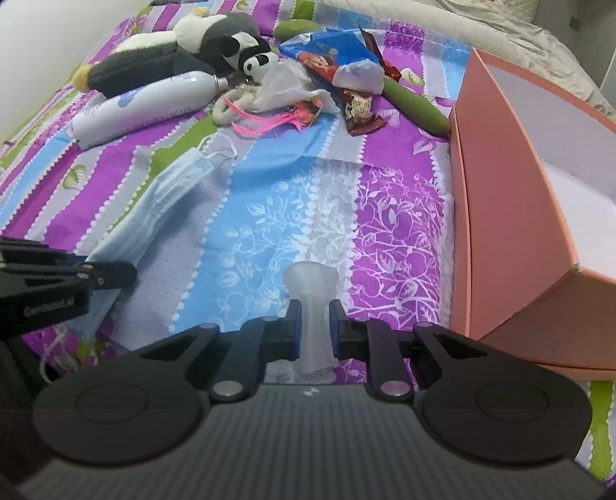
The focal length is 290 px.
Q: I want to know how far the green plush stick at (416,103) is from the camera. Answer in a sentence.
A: The distance from the camera to the green plush stick at (416,103) is 31.9 cm.
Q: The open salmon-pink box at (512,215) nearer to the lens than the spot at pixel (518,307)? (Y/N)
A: N
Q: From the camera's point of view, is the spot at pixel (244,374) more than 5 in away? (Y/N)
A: N
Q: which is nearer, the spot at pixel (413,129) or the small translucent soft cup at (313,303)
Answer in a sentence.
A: When the spot at pixel (413,129) and the small translucent soft cup at (313,303) are compared by distance to the camera, the closer is the small translucent soft cup at (313,303).
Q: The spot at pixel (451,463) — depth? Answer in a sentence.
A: The z-distance from the camera to the spot at pixel (451,463) is 3.3 cm.
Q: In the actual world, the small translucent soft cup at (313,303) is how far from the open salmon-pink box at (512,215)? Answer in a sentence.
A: The Euclidean distance from the small translucent soft cup at (313,303) to the open salmon-pink box at (512,215) measures 11.6 cm.
